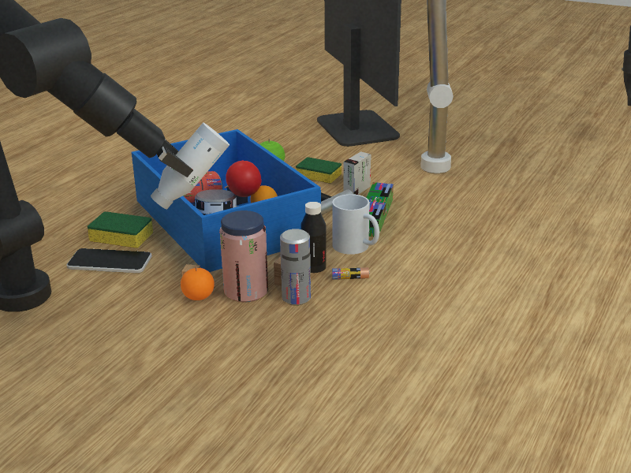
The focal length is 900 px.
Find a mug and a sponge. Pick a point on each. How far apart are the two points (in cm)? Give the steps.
Mug: pixel (352, 224), depth: about 177.1 cm
Sponge: pixel (120, 229), depth: about 183.1 cm
Difference in the image plane: about 47.2 cm
Depth difference = 183.1 - 177.1 = 6.0 cm
Straight-line distance = sqrt(difference in the image plane^2 + depth difference^2) = sqrt(47.2^2 + 6.0^2) = 47.6 cm
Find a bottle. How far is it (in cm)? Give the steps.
Location: (317, 236)
Edge pixels: (312, 202), (314, 272)
Size in the image = sqrt((314 - 312)^2 + (272 - 202)^2) = 70 px
Real size: about 14.0 cm
Distance from the camera = focal length * real size / size in the image = 900 * 14.0 / 70 = 180.0 cm
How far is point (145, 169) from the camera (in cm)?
191.7
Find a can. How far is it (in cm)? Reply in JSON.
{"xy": [214, 201], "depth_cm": 182.6}
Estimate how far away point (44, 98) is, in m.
2.668
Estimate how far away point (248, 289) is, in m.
1.628
